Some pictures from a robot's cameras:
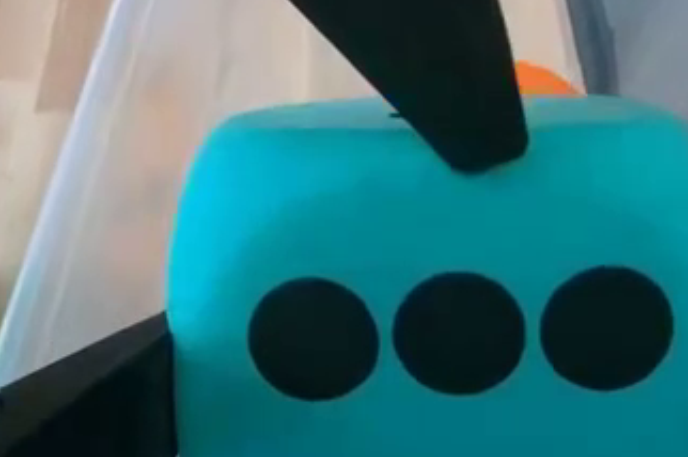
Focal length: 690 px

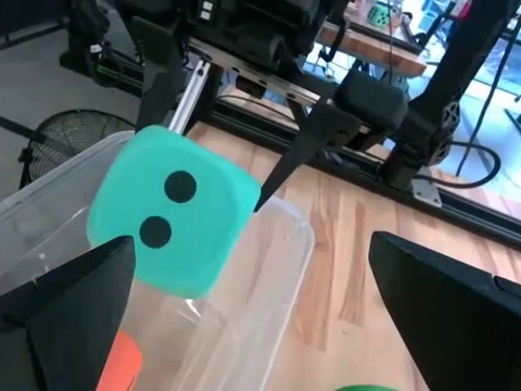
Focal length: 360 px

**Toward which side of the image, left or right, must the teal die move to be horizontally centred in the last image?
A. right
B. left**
A

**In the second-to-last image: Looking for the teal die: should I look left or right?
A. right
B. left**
A

